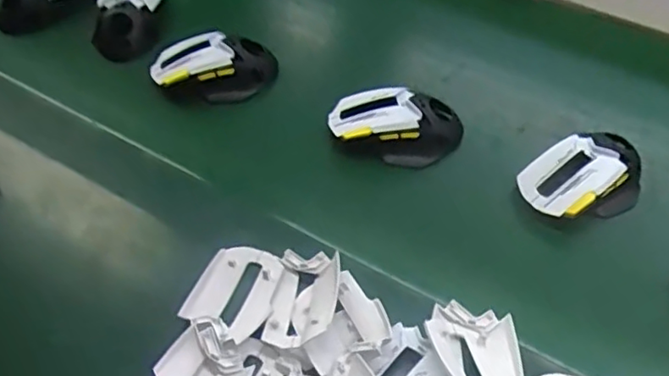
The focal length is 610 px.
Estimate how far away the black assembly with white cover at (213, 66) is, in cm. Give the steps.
Endpoints: (149, 66), (278, 66)
True size ~ 12.8 cm
Size in pixels = 278 - 149 = 129 px
Distance = focal length * true size / size in pixels = 610 * 12.8 / 129 = 60.5 cm
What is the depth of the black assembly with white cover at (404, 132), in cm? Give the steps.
Endpoints: (332, 109), (460, 143)
True size ~ 12.2 cm
Size in pixels = sqrt((460 - 332)**2 + (143 - 109)**2) = 132 px
Distance = focal length * true size / size in pixels = 610 * 12.2 / 132 = 56.4 cm
